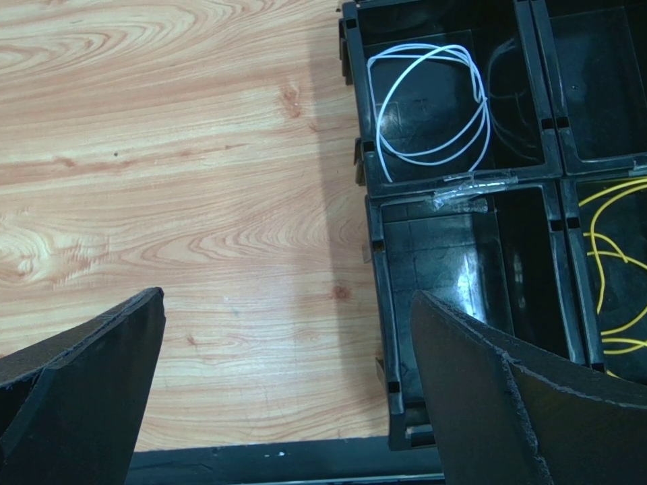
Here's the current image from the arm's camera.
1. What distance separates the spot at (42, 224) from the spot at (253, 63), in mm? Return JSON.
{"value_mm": 238}
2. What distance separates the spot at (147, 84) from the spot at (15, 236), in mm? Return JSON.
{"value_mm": 184}
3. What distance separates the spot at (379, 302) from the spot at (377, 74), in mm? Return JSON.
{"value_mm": 203}
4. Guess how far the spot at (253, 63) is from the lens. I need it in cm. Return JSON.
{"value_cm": 38.4}
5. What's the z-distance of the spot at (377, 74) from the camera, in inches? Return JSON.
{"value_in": 14.8}
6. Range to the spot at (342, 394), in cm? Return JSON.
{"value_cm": 35.1}
